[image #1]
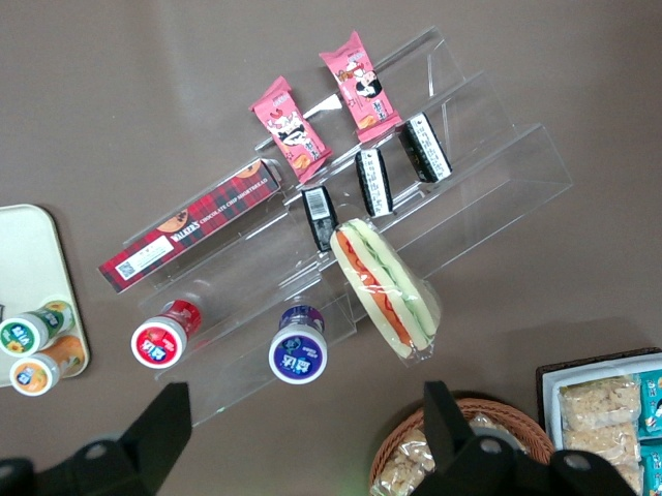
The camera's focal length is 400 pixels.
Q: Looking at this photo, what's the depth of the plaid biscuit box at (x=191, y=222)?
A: 463 mm.
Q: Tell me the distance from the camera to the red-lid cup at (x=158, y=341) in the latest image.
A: 426 mm.
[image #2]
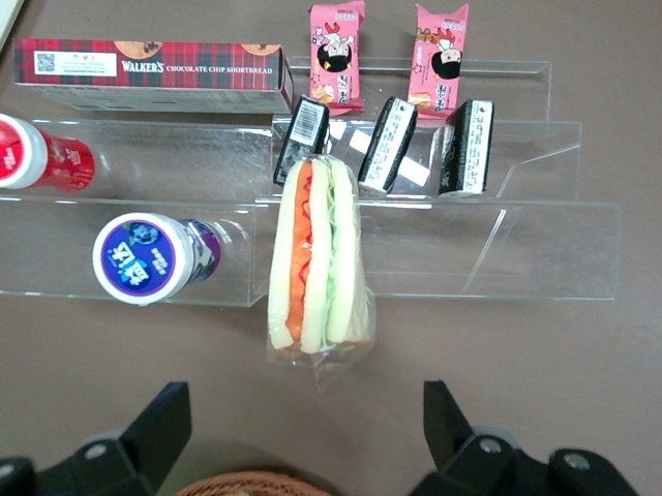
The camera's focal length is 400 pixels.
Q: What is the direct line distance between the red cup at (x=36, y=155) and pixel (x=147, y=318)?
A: 229 mm.
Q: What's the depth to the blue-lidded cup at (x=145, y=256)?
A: 229 mm.
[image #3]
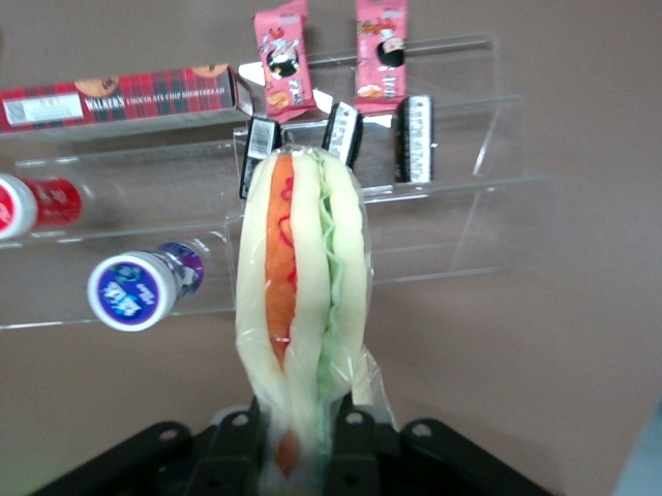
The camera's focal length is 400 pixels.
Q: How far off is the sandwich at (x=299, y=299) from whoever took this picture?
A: 133 mm.
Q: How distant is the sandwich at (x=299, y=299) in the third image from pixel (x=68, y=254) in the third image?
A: 317 mm.
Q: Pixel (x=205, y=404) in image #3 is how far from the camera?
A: 530 mm.
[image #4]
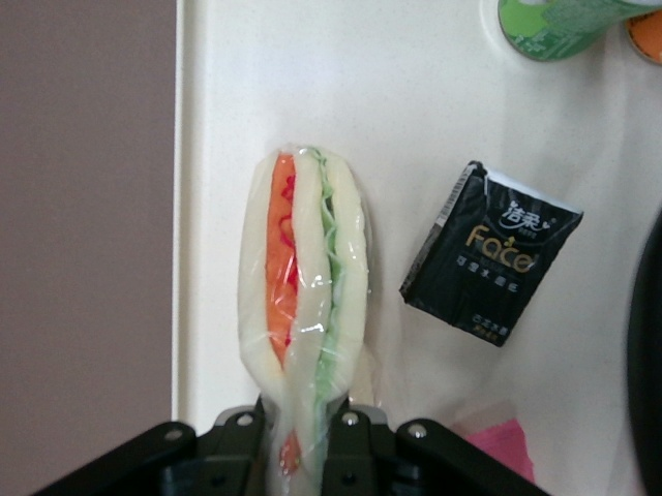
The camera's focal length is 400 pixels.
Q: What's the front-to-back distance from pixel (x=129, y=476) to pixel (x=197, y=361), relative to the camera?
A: 129 mm.
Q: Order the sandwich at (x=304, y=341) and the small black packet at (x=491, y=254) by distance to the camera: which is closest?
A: The sandwich.
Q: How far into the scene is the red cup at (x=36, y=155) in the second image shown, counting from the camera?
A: 297 mm.
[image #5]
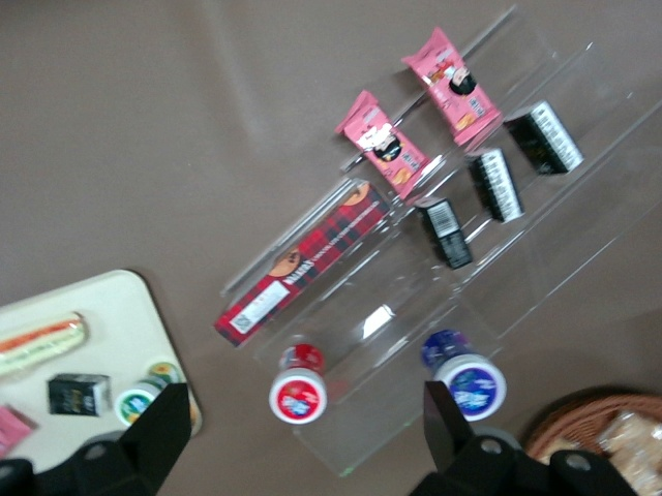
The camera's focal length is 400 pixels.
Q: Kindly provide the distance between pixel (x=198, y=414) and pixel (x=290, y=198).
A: 343 mm.
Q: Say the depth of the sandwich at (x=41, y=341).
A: 534 mm.
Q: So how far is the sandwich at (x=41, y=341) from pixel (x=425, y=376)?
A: 506 mm.
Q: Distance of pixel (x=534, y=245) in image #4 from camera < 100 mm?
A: No.
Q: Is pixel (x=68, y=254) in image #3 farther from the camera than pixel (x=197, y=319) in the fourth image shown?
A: Yes.
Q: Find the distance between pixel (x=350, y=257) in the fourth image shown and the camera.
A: 144 mm.
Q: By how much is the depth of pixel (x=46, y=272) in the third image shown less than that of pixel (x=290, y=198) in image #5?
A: 178 mm.
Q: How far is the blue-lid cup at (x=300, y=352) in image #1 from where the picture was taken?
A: 367 mm.
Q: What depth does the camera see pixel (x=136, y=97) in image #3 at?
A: 370 mm.
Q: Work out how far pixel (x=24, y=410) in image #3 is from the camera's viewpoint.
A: 538 mm.
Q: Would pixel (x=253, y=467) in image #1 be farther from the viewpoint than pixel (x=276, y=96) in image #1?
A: Yes.
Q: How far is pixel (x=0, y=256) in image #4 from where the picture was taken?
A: 215 mm.
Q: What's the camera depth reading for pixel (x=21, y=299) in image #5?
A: 553 mm.
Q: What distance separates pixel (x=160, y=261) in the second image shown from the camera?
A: 229 mm.
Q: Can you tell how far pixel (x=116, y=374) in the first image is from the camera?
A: 614 mm.
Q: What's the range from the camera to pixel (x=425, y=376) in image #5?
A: 418 mm.
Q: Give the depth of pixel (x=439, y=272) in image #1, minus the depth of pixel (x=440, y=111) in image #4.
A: 407 mm.
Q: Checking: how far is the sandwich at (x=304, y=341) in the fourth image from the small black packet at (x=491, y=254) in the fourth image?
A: 97 mm.
